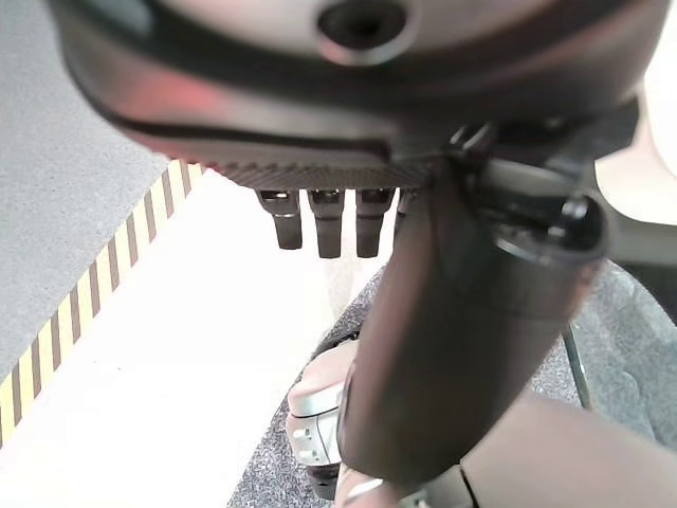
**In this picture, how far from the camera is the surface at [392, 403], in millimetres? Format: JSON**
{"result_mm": 68}

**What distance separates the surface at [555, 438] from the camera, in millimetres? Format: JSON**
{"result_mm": 104}

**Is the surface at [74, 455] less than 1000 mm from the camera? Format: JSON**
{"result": true}

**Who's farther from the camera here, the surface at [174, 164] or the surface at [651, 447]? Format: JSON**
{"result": "surface at [174, 164]"}

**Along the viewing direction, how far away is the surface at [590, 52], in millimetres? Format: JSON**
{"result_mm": 40}

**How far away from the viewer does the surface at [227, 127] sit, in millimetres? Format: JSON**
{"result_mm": 50}

